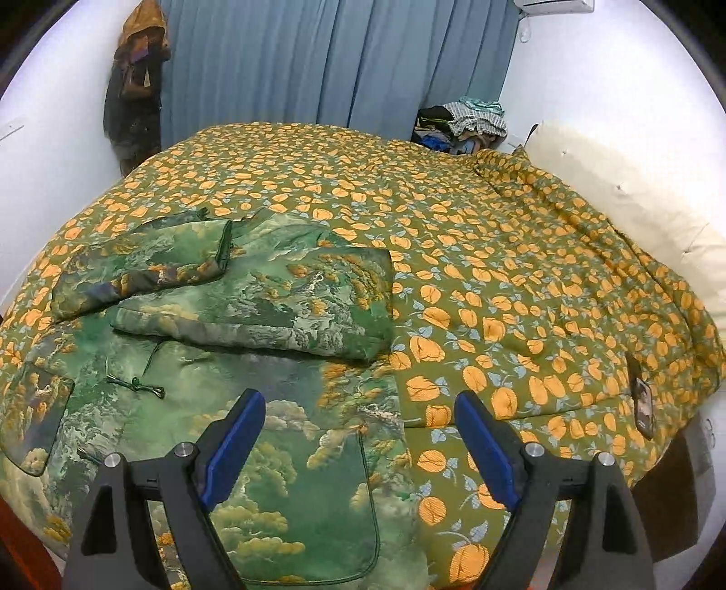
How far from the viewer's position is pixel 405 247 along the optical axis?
55.4 centimetres

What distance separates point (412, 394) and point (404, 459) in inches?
3.59

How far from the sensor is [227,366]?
262 mm

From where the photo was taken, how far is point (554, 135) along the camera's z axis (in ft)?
3.364

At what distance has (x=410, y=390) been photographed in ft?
1.012

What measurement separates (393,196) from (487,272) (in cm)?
36.2

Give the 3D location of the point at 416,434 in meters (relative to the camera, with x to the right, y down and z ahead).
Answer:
(0.063, 0.125, 0.271)

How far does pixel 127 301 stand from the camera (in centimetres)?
27.7

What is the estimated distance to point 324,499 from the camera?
0.189m

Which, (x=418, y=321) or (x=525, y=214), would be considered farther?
(x=525, y=214)

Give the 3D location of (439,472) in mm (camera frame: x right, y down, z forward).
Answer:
(82, 157, 239)

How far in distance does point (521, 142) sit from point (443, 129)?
0.638m

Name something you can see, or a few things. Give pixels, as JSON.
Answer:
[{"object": "white pillow", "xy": [625, 199]}, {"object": "blue curtain", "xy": [318, 63]}, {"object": "phone", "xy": [642, 404]}]

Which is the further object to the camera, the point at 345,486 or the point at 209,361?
the point at 209,361

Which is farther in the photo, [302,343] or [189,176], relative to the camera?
[189,176]

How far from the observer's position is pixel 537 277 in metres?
0.589

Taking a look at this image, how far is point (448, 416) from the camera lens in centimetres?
29.3

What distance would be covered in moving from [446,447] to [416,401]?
63 mm
